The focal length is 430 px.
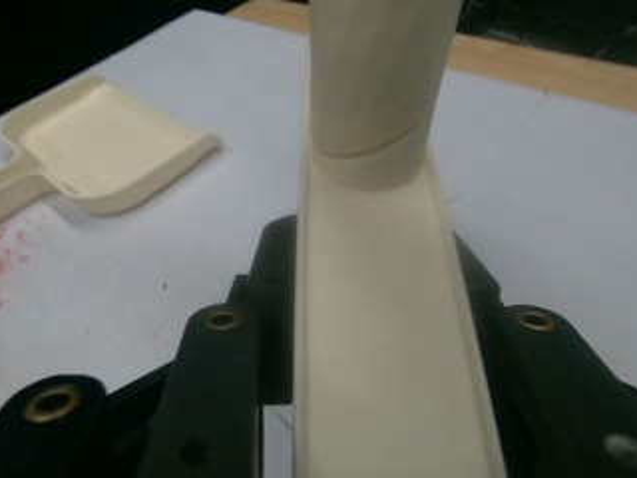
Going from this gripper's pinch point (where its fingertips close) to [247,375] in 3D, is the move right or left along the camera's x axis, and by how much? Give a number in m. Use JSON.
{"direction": "left", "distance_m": 0.019}

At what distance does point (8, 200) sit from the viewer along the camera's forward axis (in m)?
0.288

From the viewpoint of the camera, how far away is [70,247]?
26.6cm

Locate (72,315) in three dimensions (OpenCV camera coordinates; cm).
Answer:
(-13.2, 4.1, 23.2)

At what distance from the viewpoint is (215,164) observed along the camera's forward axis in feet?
0.998

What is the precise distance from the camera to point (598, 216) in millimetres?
233

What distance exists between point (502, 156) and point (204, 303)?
203 mm

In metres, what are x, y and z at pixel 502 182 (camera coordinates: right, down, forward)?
(0.111, -0.034, 0.259)

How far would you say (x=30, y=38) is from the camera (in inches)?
18.91

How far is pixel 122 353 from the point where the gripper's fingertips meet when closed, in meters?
0.154

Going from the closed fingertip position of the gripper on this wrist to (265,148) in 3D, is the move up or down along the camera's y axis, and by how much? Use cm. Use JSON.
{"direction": "up", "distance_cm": 7.1}

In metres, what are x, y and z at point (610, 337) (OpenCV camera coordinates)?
(0.128, 0.043, 0.189)

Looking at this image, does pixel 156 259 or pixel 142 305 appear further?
pixel 156 259

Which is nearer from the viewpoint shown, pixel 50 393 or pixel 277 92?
pixel 50 393

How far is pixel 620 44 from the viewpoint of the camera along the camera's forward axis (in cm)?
139.9

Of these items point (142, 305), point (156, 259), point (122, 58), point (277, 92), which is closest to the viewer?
point (142, 305)

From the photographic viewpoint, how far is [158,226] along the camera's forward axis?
270 mm

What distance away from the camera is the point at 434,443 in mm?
62

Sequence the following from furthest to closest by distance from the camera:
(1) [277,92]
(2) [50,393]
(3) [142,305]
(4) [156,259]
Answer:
(1) [277,92]
(4) [156,259]
(3) [142,305]
(2) [50,393]

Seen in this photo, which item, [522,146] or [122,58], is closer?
[522,146]

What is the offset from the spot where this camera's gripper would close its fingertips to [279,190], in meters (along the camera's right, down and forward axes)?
(-0.034, -0.038, 0.165)

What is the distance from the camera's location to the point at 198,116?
34.8cm

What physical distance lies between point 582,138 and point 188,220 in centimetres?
25.7

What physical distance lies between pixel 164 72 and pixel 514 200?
331 millimetres

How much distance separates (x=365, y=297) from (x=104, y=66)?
0.453 m

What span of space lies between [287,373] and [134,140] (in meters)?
0.312

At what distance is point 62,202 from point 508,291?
28.7 cm
